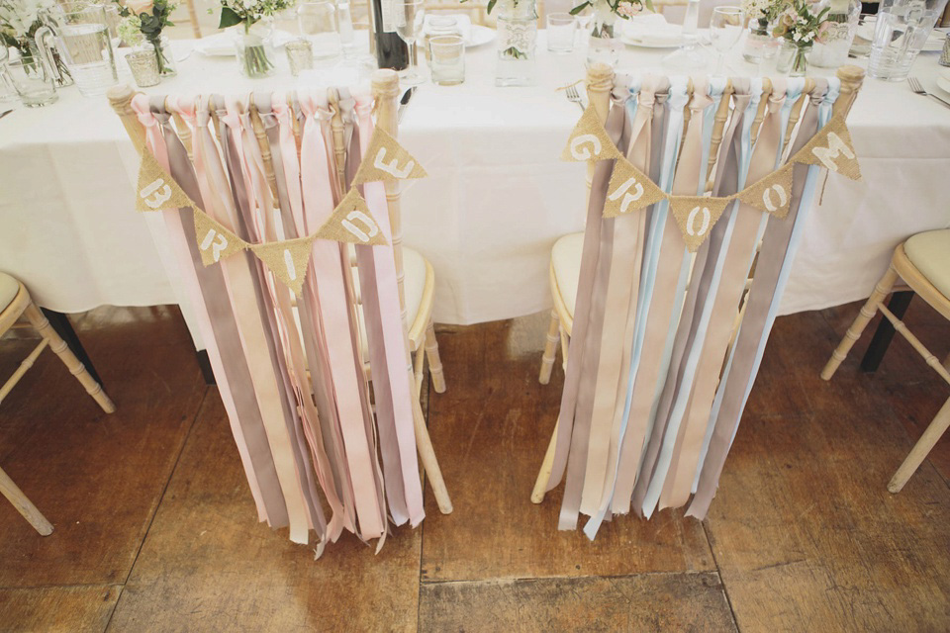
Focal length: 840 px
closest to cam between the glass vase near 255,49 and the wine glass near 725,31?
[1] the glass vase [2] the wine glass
[1] the glass vase

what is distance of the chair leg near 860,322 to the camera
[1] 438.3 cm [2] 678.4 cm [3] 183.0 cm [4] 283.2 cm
[3] 183.0 cm

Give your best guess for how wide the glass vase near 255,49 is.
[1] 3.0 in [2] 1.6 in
[1] 3.0 in

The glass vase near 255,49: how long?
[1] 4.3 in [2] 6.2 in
[1] 4.3 in

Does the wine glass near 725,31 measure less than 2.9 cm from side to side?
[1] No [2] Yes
[1] No

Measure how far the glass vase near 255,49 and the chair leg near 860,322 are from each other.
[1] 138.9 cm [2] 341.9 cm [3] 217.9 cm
[1] 138.9 cm

